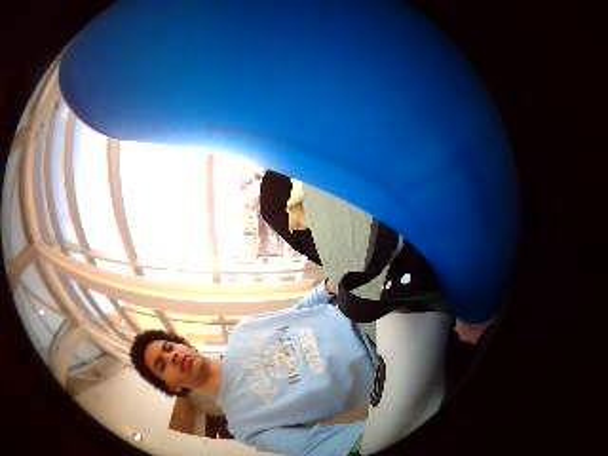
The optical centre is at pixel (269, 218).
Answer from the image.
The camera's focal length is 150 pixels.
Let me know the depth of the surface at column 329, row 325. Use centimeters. approx. 32.9cm
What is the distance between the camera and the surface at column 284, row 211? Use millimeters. approx. 873mm
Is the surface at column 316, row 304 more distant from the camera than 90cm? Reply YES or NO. NO
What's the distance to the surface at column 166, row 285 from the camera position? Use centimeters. approx. 130.2cm
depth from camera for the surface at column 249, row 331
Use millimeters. approx. 435mm
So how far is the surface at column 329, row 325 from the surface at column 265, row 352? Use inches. approx. 8.0in
